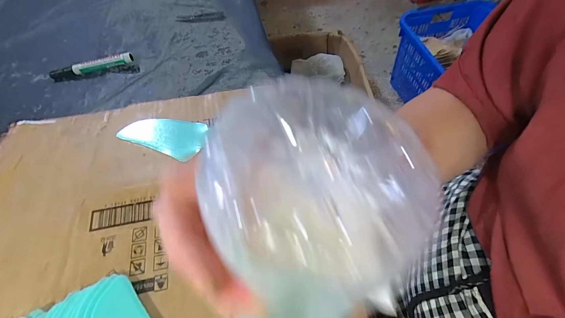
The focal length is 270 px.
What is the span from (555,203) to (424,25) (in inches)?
49.70

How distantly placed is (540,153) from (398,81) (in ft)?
4.042

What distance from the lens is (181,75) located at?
45.0 centimetres

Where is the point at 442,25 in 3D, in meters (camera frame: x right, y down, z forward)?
(0.716, -0.595, 1.201)

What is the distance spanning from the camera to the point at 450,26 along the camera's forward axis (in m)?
1.206

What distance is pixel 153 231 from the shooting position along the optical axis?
29.4 cm

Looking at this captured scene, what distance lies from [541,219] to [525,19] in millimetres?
135

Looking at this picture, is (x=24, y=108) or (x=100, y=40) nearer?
(x=24, y=108)

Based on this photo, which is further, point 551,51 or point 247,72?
point 247,72

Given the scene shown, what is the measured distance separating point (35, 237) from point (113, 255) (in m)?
0.098

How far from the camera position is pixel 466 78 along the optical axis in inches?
9.31

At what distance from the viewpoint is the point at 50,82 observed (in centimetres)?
46.4

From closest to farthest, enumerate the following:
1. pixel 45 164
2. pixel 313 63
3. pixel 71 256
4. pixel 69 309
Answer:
pixel 69 309 < pixel 71 256 < pixel 45 164 < pixel 313 63

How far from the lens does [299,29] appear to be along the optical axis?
5.133ft

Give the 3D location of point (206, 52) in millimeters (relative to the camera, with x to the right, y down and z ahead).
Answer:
(-134, -189, 477)

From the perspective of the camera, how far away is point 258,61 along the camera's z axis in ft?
1.506

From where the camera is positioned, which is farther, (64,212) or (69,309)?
(64,212)

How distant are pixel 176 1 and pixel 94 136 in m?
0.381

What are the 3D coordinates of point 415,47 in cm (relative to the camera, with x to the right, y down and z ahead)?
(55.4, -46.4, 111.9)

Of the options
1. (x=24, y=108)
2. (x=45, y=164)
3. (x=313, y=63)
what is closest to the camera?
(x=45, y=164)

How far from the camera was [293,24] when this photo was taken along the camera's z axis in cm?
165.7

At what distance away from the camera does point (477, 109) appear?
234 mm

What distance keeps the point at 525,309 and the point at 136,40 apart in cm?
66.1
